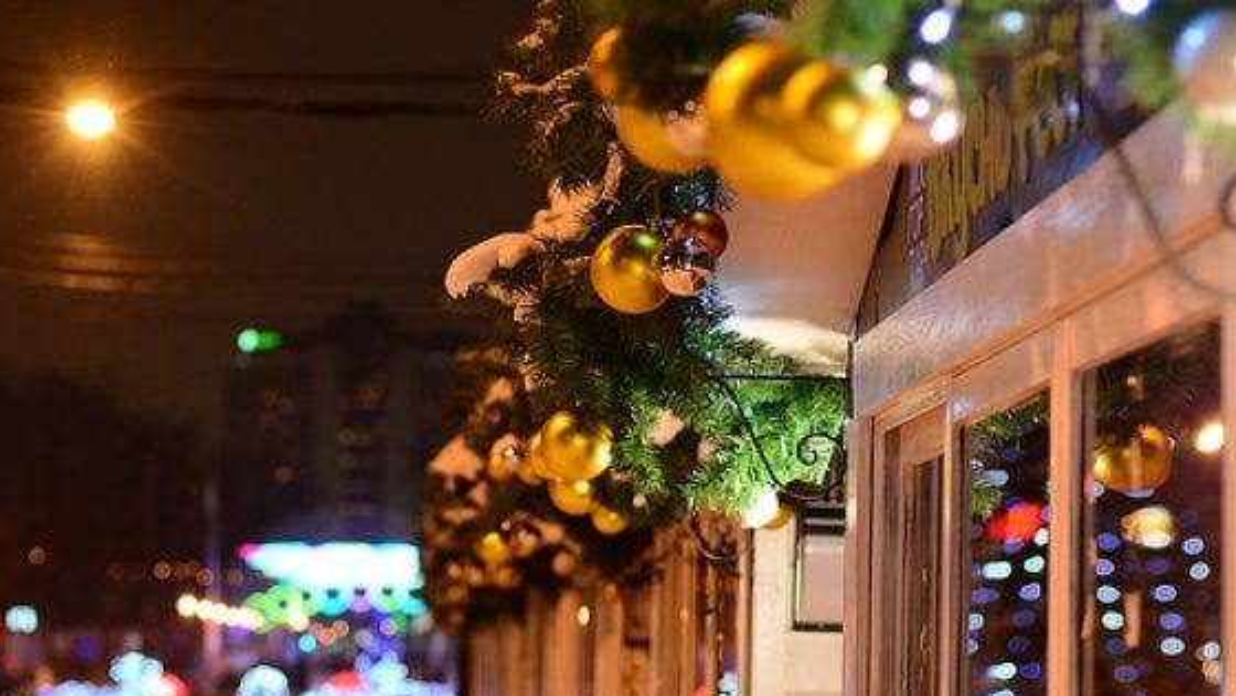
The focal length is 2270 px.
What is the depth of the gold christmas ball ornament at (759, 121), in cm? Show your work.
Endpoints: (741, 45), (789, 202)
Physical size: about 23.0 cm
Apparent size = sqrt((789 - 741)^2 + (202 - 45)^2) = 164 px
Depth = focal length * physical size / apparent size = 2270 * 23.0 / 164 = 318.4 cm
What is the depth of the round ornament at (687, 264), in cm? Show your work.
Endpoints: (687, 237), (687, 297)
Physical size: about 15.1 cm
Apparent size = 297 - 237 = 60 px
Depth = focal length * physical size / apparent size = 2270 * 15.1 / 60 = 571.3 cm
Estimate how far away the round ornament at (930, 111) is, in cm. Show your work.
Endpoints: (926, 60), (900, 162)
Physical size: about 15.8 cm
Apparent size = sqrt((926 - 900)^2 + (162 - 60)^2) = 105 px
Depth = focal length * physical size / apparent size = 2270 * 15.8 / 105 = 341.6 cm
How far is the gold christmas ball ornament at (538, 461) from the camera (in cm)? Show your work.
Endpoints: (536, 431), (554, 481)
Physical size: about 15.7 cm
Apparent size = sqrt((554 - 536)^2 + (481 - 431)^2) = 53 px
Depth = focal length * physical size / apparent size = 2270 * 15.7 / 53 = 672.4 cm
